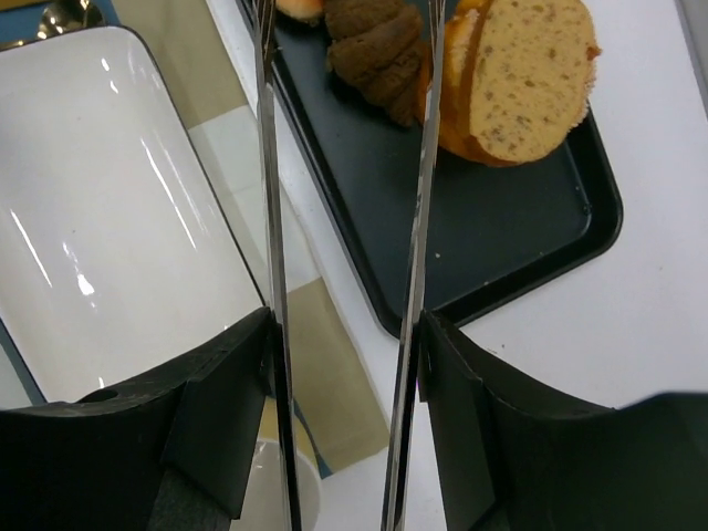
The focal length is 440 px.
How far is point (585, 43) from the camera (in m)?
0.265
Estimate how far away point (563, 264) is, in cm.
37.3
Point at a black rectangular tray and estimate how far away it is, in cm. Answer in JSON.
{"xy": [510, 227], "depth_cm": 38.1}
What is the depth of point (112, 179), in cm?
29.7
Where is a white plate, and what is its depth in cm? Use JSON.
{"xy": [124, 273], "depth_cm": 29.9}
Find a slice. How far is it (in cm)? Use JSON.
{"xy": [527, 82], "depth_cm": 26.0}
